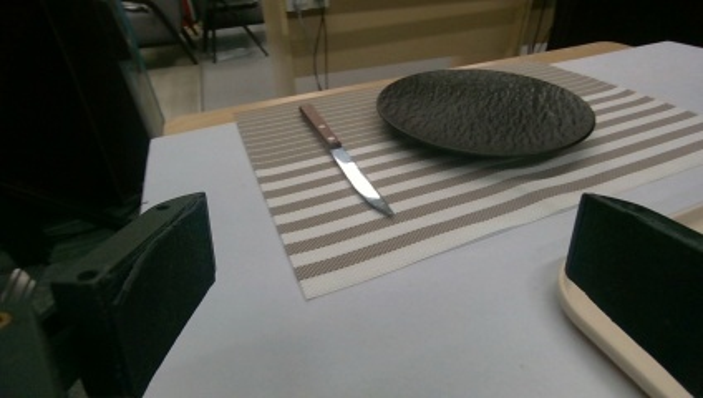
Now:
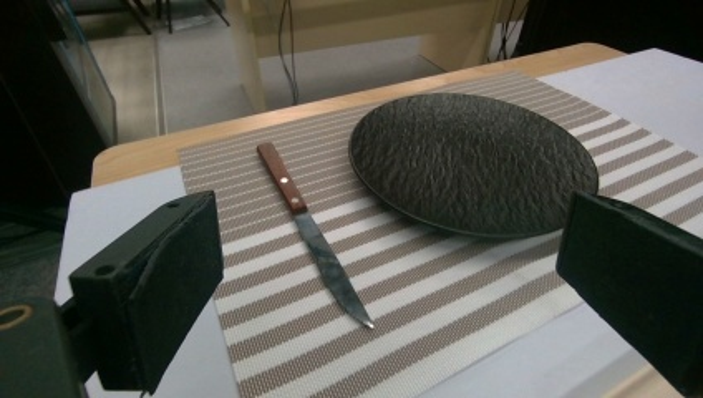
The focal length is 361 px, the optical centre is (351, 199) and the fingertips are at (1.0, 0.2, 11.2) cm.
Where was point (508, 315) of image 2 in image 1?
[509, 213]
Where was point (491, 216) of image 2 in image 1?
[498, 148]
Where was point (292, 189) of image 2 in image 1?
[329, 131]
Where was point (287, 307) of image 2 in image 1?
[324, 204]
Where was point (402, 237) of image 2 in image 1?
[421, 165]
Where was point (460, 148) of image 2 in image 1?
[474, 108]
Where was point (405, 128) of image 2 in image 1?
[426, 94]
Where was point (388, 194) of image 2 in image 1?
[409, 132]
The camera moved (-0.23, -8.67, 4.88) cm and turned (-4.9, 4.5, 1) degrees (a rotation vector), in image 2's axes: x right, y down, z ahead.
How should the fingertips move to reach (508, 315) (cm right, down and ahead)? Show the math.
In image 1: (509, 213)
Lens distortion: small
With the camera's turn undone = (509, 213) rotated by (4.9, -4.5, -1) degrees = (476, 180)
Shift in y = 180 - 315 = -135 px
Pixels from centre = 180 - 199 = -19 px
Depth = (focal length × move down - pixels from centre × move ahead) / shift = (361 × (-8.67) - (-19) × 4.88) / (-135) = (-3129.87 - (-92.72)) / (-135) = -3037.15 / (-135) = 22.5 cm
Right of the camera = (x - centre x) × depth / focal length = (508 - 351) × 22.5 / 361 = 9.8 cm
Down from the camera = (y - centre y) × depth / focal length = (315 - 199) × 22.5 / 361 = 7.2 cm
Offset = (right, down, depth) - fingertips = (9.8, 7.2, 22.5) - (1.0, 0.2, 11.2) = (8.8, 7.0, 11.3) cm
Would the fingertips close on that exact spot? no
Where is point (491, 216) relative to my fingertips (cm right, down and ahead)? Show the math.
In image 1: (498, 148)
Lens distortion: small
With the camera's turn undone = (498, 148) rotated by (4.9, -4.5, -1) degrees = (467, 116)
Shift in y = 116 - 216 = -100 px
Pixels from centre = 116 - 199 = -83 px
Depth = (focal length × move down - pixels from centre × move ahead) / shift = (361 × (-8.67) - (-83) × 4.88) / (-100) = (-3129.87 - (-405.04)) / (-100) = -2724.83 / (-100) = 27.2 cm
Right of the camera = (x - centre x) × depth / focal length = (491 - 351) × 27.2 / 361 = 10.5 cm
Down from the camera = (y - centre y) × depth / focal length = (216 - 199) × 27.2 / 361 = 1.3 cm
Offset = (right, down, depth) - fingertips = (10.5, 1.3, 27.2) - (1.0, 0.2, 11.2) = (9.5, 1.1, 16.0) cm
Would the fingertips close on that exact spot? no
